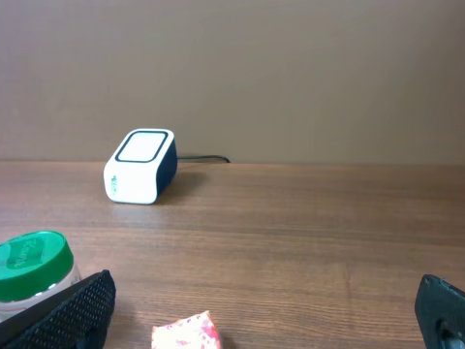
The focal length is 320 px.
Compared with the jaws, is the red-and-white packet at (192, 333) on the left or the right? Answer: Left
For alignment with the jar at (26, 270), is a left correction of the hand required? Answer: Yes
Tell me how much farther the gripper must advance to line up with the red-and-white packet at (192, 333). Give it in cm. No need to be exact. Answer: 11 centimeters
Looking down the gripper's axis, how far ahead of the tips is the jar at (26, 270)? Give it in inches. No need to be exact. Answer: 5 inches
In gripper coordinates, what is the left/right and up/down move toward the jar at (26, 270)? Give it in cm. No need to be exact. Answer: Left: 19 centimeters, down: 10 centimeters
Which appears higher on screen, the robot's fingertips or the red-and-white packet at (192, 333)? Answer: The robot's fingertips
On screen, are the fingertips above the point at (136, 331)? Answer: Yes
